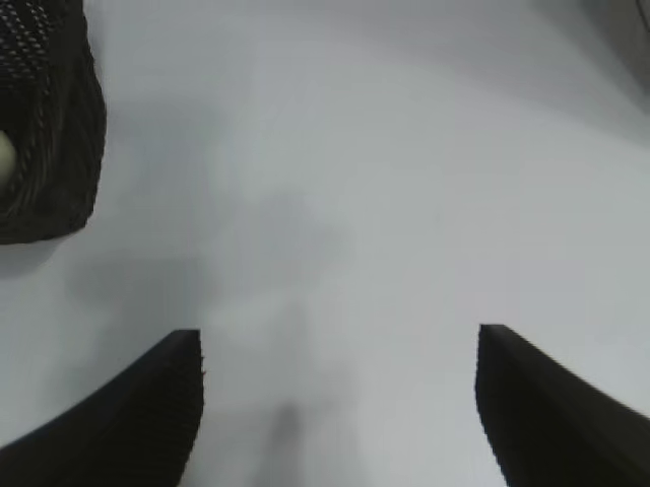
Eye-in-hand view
What's the range from the camera to the spot at pixel (532,455)? 9 cm
How far into the scene is the spot at pixel (567,385), counting from the camera? 9 cm
Checking: how far is the spot at pixel (115,446) from my camera right now? 8 cm
What depth would a depth sensor at the camera report for the spot at pixel (489,347)? 11 cm
So how far away from us is the spot at pixel (516,415) in this picture? 10 cm
what depth is the spot at pixel (160,443) at 10 cm
If you measured straight from the spot at pixel (489,347) to the spot at pixel (163,408) with a ruler, what would you get? 7 cm
